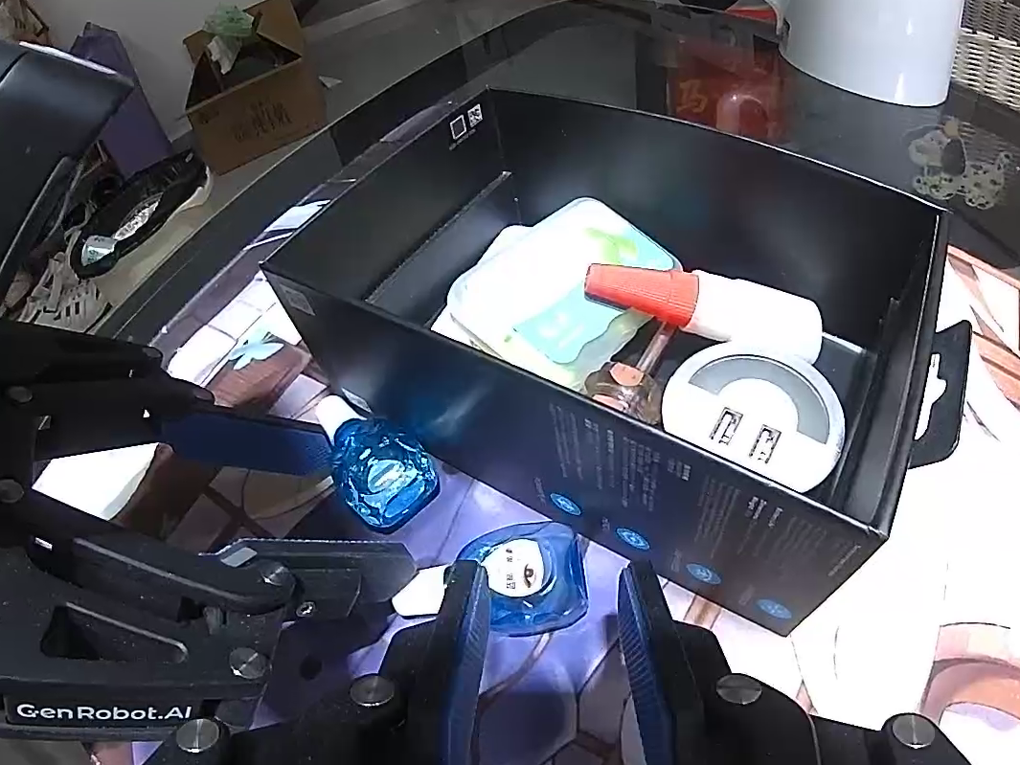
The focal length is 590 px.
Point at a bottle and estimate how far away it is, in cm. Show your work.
Position in the image: (383, 474)
Endpoints: (336, 489), (398, 428)
Size in pixels = √((398 − 336)² + (489 − 428)²) = 87 px
Real size ≈ 2.9 cm
Distance = focal length × real size ÷ size in pixels = 590 × 2.9 ÷ 87 = 19.7 cm
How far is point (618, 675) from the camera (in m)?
0.155
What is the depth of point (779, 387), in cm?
17.7
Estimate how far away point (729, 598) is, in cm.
15.3
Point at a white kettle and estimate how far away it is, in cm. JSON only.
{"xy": [862, 3], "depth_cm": 28.1}
